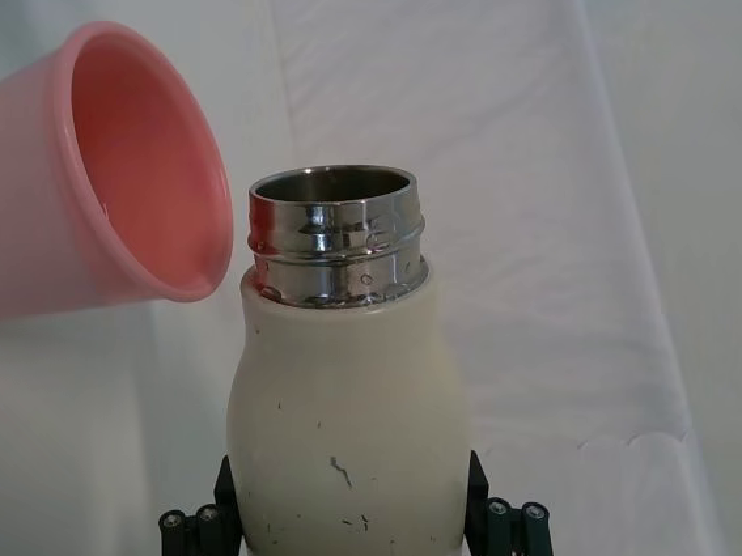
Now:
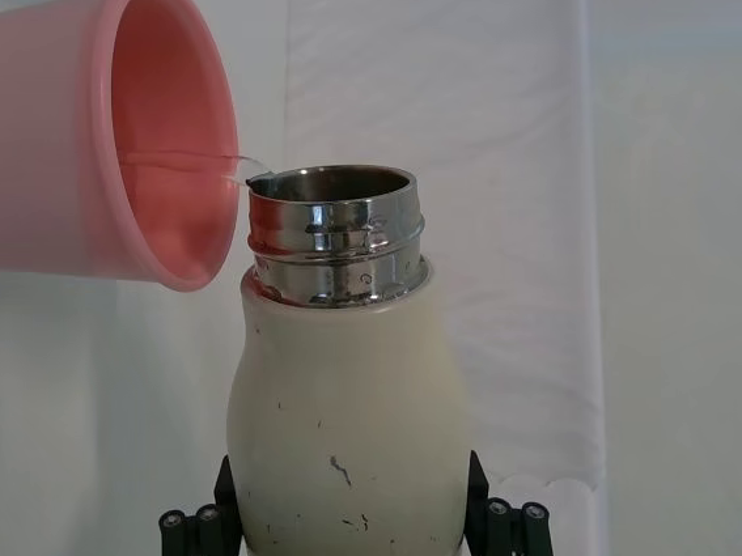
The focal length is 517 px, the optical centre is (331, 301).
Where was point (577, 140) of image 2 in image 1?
[590, 84]
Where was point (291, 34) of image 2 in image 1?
[284, 49]
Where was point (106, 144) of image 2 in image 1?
[79, 180]
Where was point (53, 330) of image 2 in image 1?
[99, 366]
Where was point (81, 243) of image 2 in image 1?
[83, 274]
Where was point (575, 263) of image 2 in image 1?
[613, 210]
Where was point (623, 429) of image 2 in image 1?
[704, 372]
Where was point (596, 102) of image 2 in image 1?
[605, 42]
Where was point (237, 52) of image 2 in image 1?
[233, 79]
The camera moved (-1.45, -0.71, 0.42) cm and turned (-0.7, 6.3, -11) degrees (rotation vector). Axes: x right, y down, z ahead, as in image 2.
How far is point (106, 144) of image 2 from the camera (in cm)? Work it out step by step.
Same point in image 1: (79, 180)
Lens distortion: small
With the camera's turn undone = (79, 180) rotated by (0.7, -6.3, 11) degrees = (35, 111)
Shift in x = 35 - 106 = -71 px
Pixels from centre = 35 - 331 = -296 px
Depth = (focal length * move right - pixels from centre * move ahead) / shift = (517 * (-1.45) - (-296) * 0.42) / (-71) = (-749.65 - (-124.32)) / (-71) = -625.33 / (-71) = 8.8 cm
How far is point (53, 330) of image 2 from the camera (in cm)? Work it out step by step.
Same point in image 1: (99, 366)
Lens distortion: small
With the camera's turn undone = (99, 366) rotated by (0.7, -6.3, 11) degrees = (19, 310)
Shift in x = 19 - 53 = -34 px
Pixels from centre = 19 - 331 = -312 px
Depth = (focal length * move right - pixels from centre * move ahead) / shift = (517 * (-1.45) - (-312) * 0.42) / (-34) = (-749.65 - (-131.04)) / (-34) = -618.61 / (-34) = 18.2 cm
